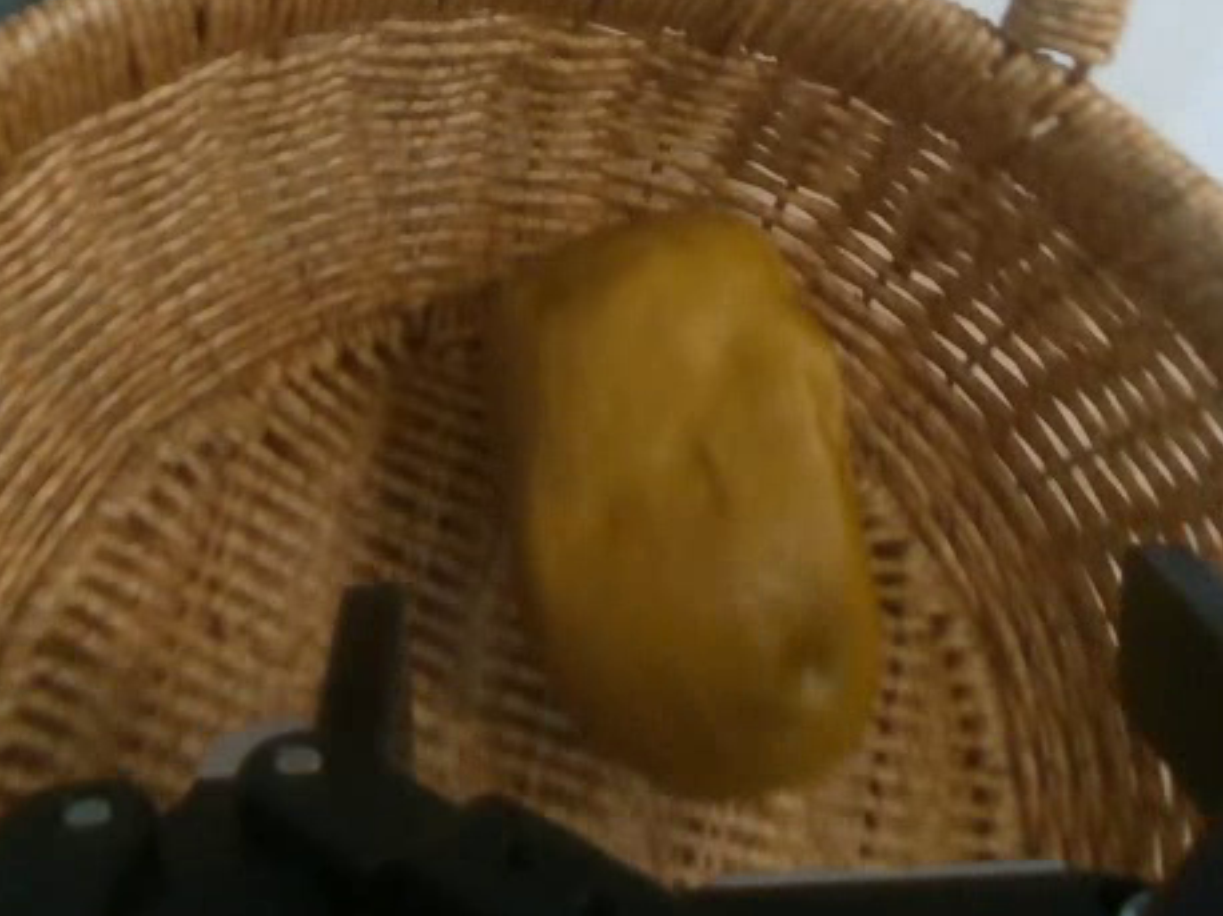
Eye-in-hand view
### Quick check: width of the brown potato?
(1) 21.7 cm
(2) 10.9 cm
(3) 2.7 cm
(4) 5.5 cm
4

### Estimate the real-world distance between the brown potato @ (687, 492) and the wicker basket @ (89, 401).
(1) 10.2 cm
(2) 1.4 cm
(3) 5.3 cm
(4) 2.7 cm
1

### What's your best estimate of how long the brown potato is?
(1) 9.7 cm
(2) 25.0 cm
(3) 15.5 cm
1

